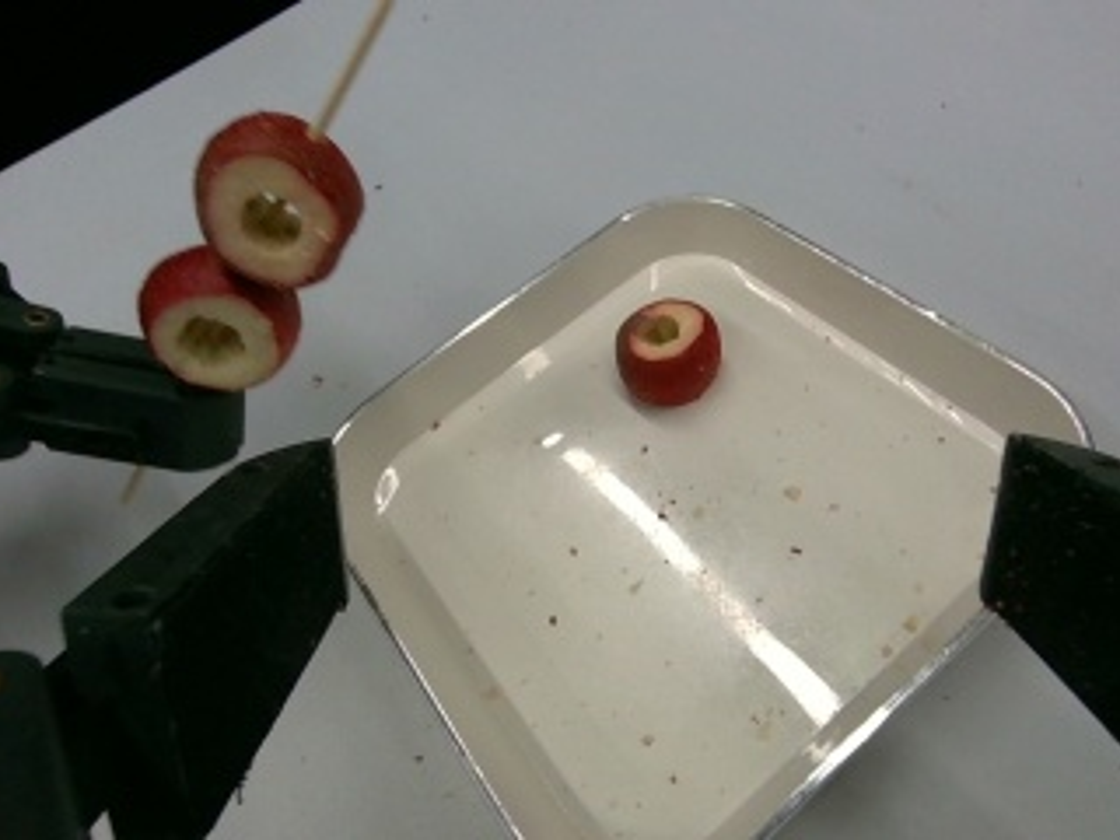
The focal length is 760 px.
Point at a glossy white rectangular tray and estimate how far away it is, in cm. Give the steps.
Pixel: (670, 582)
Endpoints: (453, 730), (898, 294)
Size in the image = √((898 - 453)² + (730 - 294)²) = 623 px
Actual size ≈ 15.0 cm
Distance = focal length × actual size / size in the image = 760 × 15.0 / 623 = 18.3 cm
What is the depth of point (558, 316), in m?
0.24
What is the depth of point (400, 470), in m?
0.22
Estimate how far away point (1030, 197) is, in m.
0.23
